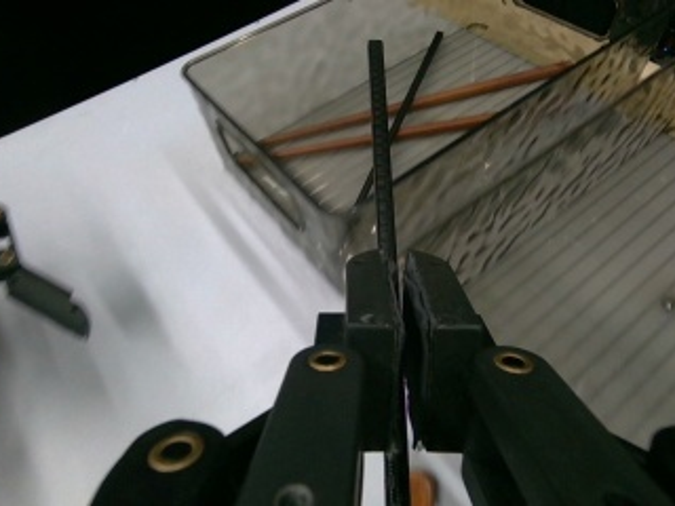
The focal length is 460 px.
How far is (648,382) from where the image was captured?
0.690ft

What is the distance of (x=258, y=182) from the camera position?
269 millimetres

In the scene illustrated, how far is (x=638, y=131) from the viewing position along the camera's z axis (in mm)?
264

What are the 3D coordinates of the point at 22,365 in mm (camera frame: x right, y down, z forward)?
(-175, 63, 257)

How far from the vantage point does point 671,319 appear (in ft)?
0.742

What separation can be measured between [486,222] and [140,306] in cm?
19.8

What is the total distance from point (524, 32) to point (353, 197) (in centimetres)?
20.5

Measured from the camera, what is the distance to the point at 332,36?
1.046ft

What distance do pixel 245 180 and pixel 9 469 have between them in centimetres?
19.2

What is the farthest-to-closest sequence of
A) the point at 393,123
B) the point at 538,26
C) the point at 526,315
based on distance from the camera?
1. the point at 538,26
2. the point at 393,123
3. the point at 526,315

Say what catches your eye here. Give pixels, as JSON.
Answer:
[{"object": "black chopstick", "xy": [380, 159]}]

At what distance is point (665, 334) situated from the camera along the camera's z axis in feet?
0.730

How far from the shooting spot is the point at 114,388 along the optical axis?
24.2 cm

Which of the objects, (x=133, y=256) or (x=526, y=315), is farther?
(x=133, y=256)

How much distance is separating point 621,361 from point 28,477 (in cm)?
29.0

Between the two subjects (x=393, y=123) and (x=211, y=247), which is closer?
(x=211, y=247)

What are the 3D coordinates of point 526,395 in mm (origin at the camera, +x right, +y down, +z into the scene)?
(25, 19, 61)

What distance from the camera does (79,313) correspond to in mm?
209
